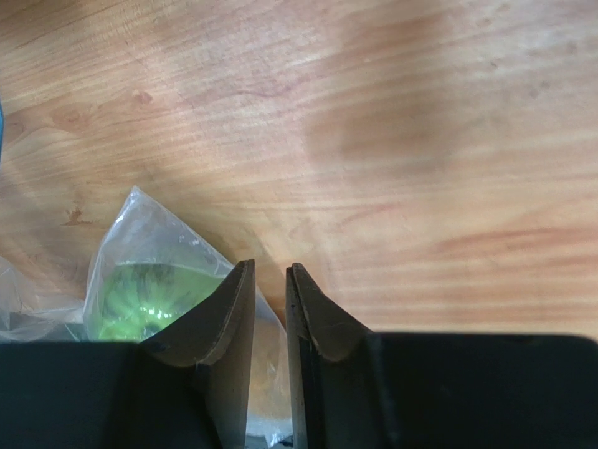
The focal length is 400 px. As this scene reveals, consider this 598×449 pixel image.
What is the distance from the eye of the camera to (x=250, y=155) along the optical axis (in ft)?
0.586

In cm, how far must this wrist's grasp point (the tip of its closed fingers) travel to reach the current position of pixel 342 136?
6.1

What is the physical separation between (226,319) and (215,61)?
10.7 cm

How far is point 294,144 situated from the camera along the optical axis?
0.559ft

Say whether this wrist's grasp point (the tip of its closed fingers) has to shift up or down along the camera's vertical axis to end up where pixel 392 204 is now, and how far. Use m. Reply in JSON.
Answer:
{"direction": "up", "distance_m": 0.025}

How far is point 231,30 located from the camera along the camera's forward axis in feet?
0.473

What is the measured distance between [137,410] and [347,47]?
133 millimetres

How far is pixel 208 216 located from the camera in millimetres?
211

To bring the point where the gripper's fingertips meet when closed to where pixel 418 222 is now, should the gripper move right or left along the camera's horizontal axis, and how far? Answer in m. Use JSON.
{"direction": "right", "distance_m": 0.064}

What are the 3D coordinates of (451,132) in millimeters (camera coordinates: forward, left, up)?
(151, -56, 34)

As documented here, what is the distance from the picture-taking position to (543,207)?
0.534 feet

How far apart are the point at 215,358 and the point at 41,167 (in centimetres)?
21.2

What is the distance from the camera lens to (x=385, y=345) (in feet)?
0.114

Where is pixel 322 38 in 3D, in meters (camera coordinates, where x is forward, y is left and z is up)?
(0.139, -0.008, 0.064)

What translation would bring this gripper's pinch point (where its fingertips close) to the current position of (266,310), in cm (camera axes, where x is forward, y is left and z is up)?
(10.1, 0.9, -3.7)

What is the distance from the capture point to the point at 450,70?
0.451ft

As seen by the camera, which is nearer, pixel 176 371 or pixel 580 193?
pixel 176 371

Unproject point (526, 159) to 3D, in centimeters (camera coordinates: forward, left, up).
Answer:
(15.1, -8.2, 2.4)

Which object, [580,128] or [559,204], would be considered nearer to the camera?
[580,128]

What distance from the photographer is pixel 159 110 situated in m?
0.174

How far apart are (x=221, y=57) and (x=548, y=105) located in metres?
0.116

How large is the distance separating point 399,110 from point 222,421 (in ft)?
0.402

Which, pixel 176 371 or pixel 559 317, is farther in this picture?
pixel 559 317

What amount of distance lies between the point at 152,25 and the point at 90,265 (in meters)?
0.177

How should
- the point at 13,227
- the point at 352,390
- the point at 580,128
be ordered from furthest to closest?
the point at 13,227 → the point at 580,128 → the point at 352,390

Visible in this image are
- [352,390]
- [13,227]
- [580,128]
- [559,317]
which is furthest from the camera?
[13,227]

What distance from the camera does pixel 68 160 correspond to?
0.683 feet
